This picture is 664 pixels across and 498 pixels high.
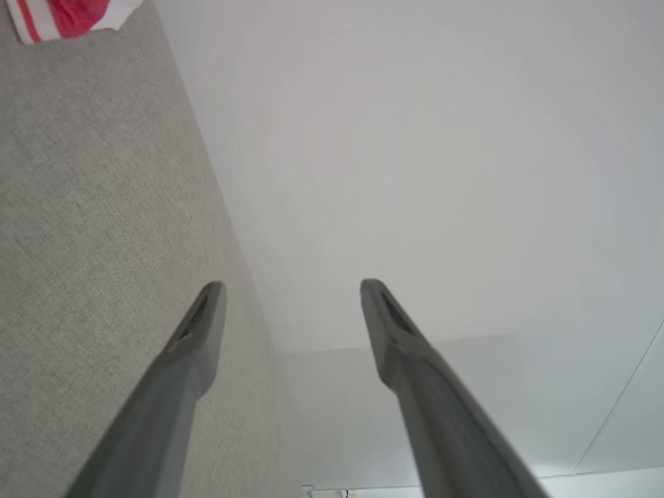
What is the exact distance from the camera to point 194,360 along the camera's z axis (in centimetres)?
7.9

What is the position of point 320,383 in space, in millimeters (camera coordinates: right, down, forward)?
(-35, 387, 989)

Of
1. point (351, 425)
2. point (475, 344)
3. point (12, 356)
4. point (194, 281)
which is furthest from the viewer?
point (351, 425)

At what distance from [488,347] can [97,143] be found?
92.2cm

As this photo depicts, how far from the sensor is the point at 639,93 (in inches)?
20.30

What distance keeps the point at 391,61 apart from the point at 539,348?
771 millimetres

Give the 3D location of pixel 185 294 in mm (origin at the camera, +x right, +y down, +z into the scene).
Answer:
(-119, 37, 266)

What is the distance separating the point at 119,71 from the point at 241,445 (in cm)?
35.2

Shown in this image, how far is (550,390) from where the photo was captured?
1.004 metres

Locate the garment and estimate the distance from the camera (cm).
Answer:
(68, 18), 14.3 cm

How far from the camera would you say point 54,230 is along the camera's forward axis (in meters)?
0.151

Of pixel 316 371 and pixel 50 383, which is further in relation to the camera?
pixel 316 371

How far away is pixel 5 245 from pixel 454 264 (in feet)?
2.344

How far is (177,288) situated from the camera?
0.254 meters

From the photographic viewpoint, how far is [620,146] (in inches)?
22.57

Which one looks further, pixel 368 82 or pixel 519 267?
pixel 519 267

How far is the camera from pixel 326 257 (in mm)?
708

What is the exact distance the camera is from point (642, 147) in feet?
1.880
